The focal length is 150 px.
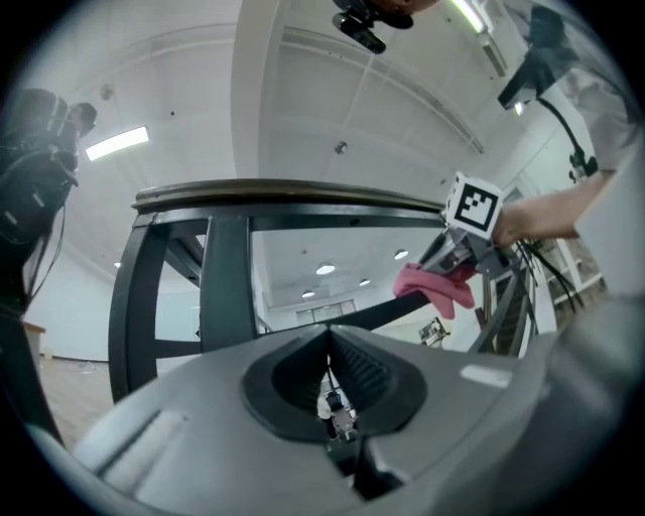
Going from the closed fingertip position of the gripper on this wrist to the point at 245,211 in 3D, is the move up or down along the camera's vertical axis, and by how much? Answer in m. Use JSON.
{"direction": "up", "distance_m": 0.113}

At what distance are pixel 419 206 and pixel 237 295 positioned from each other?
0.45 metres

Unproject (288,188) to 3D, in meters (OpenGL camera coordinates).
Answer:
(-0.057, 0.105, -0.246)

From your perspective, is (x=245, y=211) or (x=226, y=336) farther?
(x=245, y=211)

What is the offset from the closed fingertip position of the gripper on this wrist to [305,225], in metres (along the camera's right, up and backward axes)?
(-0.037, 0.097, -0.155)

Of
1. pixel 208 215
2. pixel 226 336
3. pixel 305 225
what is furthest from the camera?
pixel 305 225

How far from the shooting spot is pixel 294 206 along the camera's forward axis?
24.4 centimetres

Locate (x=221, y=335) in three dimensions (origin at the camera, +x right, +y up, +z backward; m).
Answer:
(-0.107, -0.090, -0.131)

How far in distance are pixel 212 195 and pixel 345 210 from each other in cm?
22.8

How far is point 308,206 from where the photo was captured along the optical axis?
0.25m

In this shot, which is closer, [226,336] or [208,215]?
[226,336]

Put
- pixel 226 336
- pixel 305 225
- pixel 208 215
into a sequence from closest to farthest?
pixel 226 336
pixel 208 215
pixel 305 225

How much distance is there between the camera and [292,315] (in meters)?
6.55

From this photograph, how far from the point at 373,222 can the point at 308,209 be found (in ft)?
0.48

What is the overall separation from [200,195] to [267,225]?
121 mm

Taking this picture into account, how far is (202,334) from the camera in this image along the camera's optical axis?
122mm

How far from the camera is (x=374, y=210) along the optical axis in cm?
30.2

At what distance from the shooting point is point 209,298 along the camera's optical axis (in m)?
0.14

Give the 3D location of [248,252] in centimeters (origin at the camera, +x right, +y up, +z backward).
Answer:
(-9.5, -0.3, -18.4)

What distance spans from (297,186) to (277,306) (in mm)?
7251

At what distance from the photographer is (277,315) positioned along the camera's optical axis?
20.835 ft

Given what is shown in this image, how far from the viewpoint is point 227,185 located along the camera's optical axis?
21.5cm

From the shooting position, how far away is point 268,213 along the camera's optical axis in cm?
22.6

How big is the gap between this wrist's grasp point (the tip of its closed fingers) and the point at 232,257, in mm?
141

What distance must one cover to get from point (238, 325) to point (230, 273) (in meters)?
0.06

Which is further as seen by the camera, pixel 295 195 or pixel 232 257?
pixel 295 195
